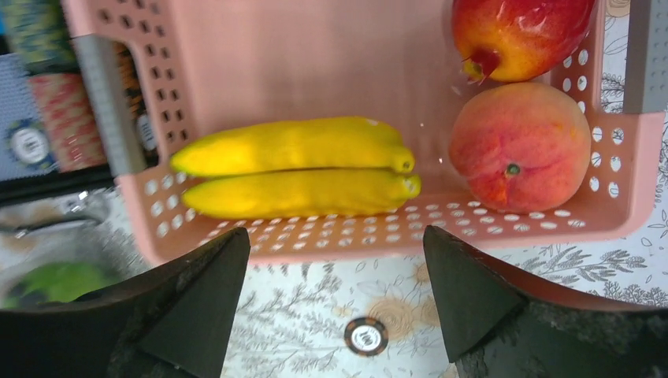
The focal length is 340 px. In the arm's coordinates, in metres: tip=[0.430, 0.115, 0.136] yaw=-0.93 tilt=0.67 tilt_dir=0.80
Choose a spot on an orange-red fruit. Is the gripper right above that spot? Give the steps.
Orange-red fruit: pixel (521, 145)
Spot straight below the gripper: (352, 193)
Offset right in the picture ≈ 0.094 m
Offset up in the picture ≈ 0.035 m
Picture right, in the arm's axes = (cos(yaw), sin(yaw)) = (cos(-0.93), sin(-0.93)) = (0.598, -0.802)
Picture up, in the arm's axes = (-sin(yaw), cos(yaw)) = (0.802, 0.598)
Move = offset right × picture right + offset up × picture up = 0.094 × (0.598, -0.802) + 0.035 × (0.802, 0.598) = (0.084, -0.054) m
Target = tip + move = (0.430, 0.115) + (0.084, -0.054) = (0.514, 0.061) m
Length of the move = √(0.084² + (-0.054)²) = 0.100 m
Lined up (within 0.02 m)? 0.100 ≥ 0.02, so no
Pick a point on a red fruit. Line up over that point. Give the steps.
Red fruit: pixel (516, 35)
Spot straight below the gripper: (352, 193)
Offset right in the picture ≈ 0.088 m
Offset up in the picture ≈ 0.091 m
Picture right, in the arm's axes = (cos(yaw), sin(yaw)) = (cos(-0.93), sin(-0.93)) = (0.598, -0.802)
Picture up, in the arm's axes = (-sin(yaw), cos(yaw)) = (0.802, 0.598)
Move = offset right × picture right + offset up × picture up = 0.088 × (0.598, -0.802) + 0.091 × (0.802, 0.598) = (0.126, -0.016) m
Target = tip + move = (0.430, 0.115) + (0.126, -0.016) = (0.556, 0.099) m
Length of the move = √(0.126² + (-0.016)²) = 0.127 m
Lined up already (within 0.02 m)? 0.127 ≥ 0.02, so no
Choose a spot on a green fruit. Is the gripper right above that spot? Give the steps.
Green fruit: pixel (57, 283)
Spot straight below the gripper: (352, 193)
Offset right in the picture ≈ -0.275 m
Offset up in the picture ≈ -0.097 m
Picture right, in the arm's axes = (cos(yaw), sin(yaw)) = (cos(-0.93), sin(-0.93)) = (0.598, -0.802)
Picture up, in the arm's axes = (-sin(yaw), cos(yaw)) = (0.802, 0.598)
Move = offset right × picture right + offset up × picture up = -0.275 × (0.598, -0.802) + (-0.097) × (0.802, 0.598) = (-0.242, 0.163) m
Target = tip + move = (0.430, 0.115) + (-0.242, 0.163) = (0.188, 0.278) m
Length of the move = √((-0.242)² + 0.163²) = 0.292 m
Lined up (within 0.02 m)? 0.292 ≥ 0.02, so no
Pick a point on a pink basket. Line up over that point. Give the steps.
Pink basket: pixel (246, 62)
Spot straight below the gripper: (352, 193)
Offset right in the picture ≈ -0.083 m
Offset up in the picture ≈ 0.092 m
Picture right, in the arm's axes = (cos(yaw), sin(yaw)) = (cos(-0.93), sin(-0.93)) = (0.598, -0.802)
Picture up, in the arm's axes = (-sin(yaw), cos(yaw)) = (0.802, 0.598)
Move = offset right × picture right + offset up × picture up = -0.083 × (0.598, -0.802) + 0.092 × (0.802, 0.598) = (0.024, 0.122) m
Target = tip + move = (0.430, 0.115) + (0.024, 0.122) = (0.454, 0.237) m
Length of the move = √(0.024² + 0.122²) = 0.124 m
Lined up already (within 0.02 m)? 0.124 ≥ 0.02, so no
